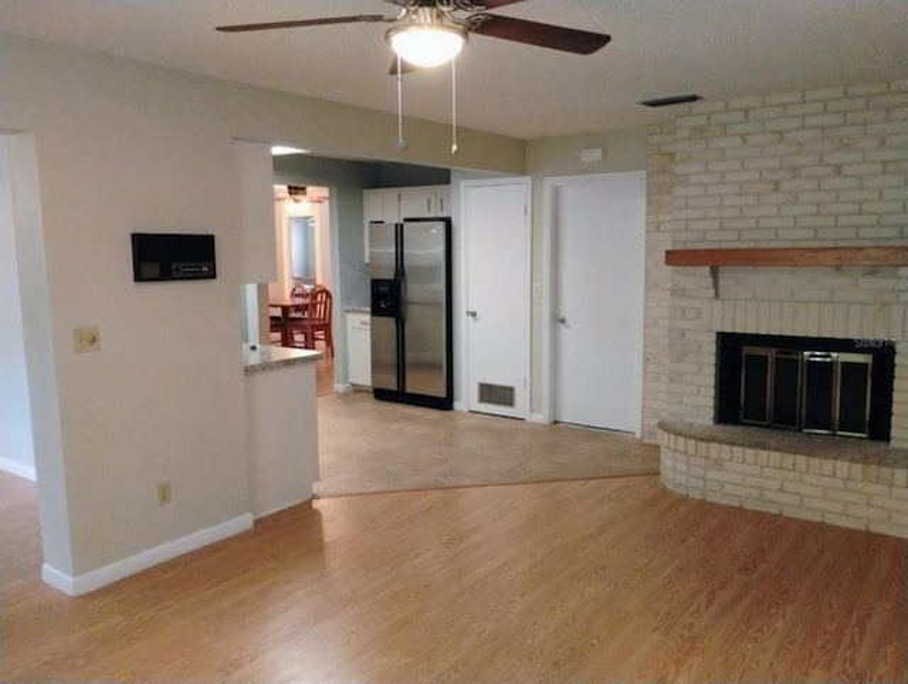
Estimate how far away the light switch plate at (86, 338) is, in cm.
306.8
